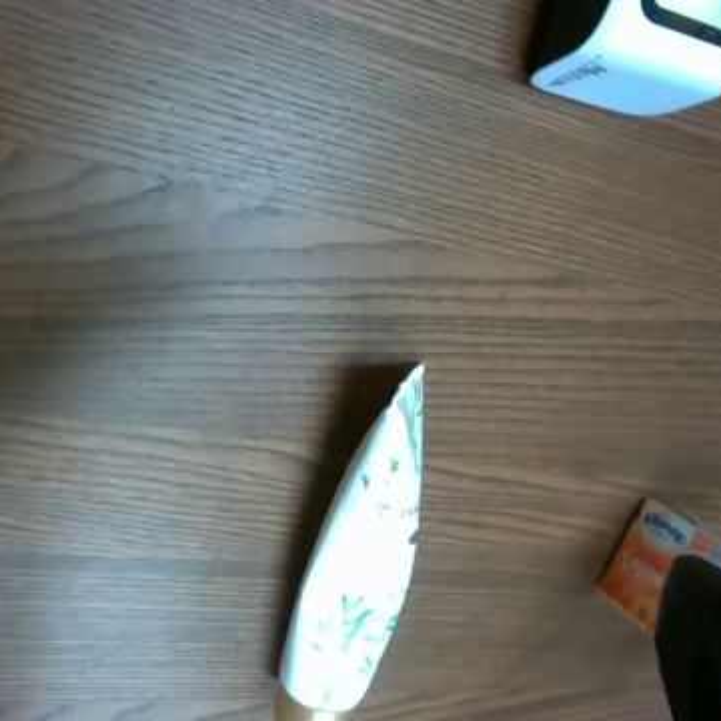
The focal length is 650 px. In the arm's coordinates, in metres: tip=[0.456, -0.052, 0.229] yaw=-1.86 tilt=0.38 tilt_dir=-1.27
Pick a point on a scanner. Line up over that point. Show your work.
Scanner: pixel (659, 45)
Going straight down, the gripper lands at: (147, 316)
Error right in the picture ~ 0.220 m
Error up in the picture ~ 0.124 m
Picture right, in the arm's axes = (cos(yaw), sin(yaw)) = (cos(-1.86), sin(-1.86)) = (-0.285, -0.958)
Picture up, in the arm's axes = (-sin(yaw), cos(yaw)) = (0.958, -0.285)
Move = error right * picture right + error up * picture up = 0.220 * (-0.285, -0.958) + 0.124 * (0.958, -0.285) = (0.056, -0.246) m
New position = tip + move = (0.456, -0.052) + (0.056, -0.246) = (0.512, -0.298) m
Distance to move = sqrt(0.056**2 + (-0.246)**2) = 0.252 m
Lined up before the move (within 0.02 m)? 0.252 >= 0.02, so no
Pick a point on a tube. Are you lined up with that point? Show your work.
Tube: pixel (365, 543)
Going straight down, the gripper lands at: (147, 316)
Error right in the picture ~ 0.097 m
Error up in the picture ~ -0.112 m
Picture right, in the arm's axes = (cos(yaw), sin(yaw)) = (cos(-1.86), sin(-1.86)) = (-0.285, -0.958)
Picture up, in the arm's axes = (-sin(yaw), cos(yaw)) = (0.958, -0.285)
Move = error right * picture right + error up * picture up = 0.097 * (-0.285, -0.958) + (-0.112) * (0.958, -0.285) = (-0.135, -0.061) m
New position = tip + move = (0.456, -0.052) + (-0.135, -0.061) = (0.321, -0.113) m
Distance to move = sqrt((-0.135)**2 + (-0.061)**2) = 0.148 m
Lined up (within 0.02 m)? 0.148 >= 0.02, so no
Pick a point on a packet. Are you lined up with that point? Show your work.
Packet: pixel (649, 561)
Going straight down, the gripper lands at: (147, 316)
Error right in the picture ~ 0.315 m
Error up in the picture ~ -0.174 m
Picture right, in the arm's axes = (cos(yaw), sin(yaw)) = (cos(-1.86), sin(-1.86)) = (-0.285, -0.958)
Picture up, in the arm's axes = (-sin(yaw), cos(yaw)) = (0.958, -0.285)
Move = error right * picture right + error up * picture up = 0.315 * (-0.285, -0.958) + (-0.174) * (0.958, -0.285) = (-0.256, -0.252) m
New position = tip + move = (0.456, -0.052) + (-0.256, -0.252) = (0.200, -0.304) m
Distance to move = sqrt((-0.256)**2 + (-0.252)**2) = 0.359 m
Lined up (within 0.02 m)? 0.359 >= 0.02, so no
